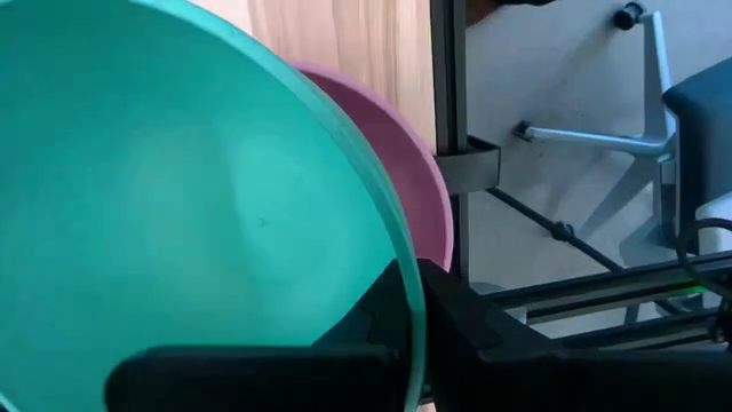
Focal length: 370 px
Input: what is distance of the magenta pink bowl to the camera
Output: 0.235 m.
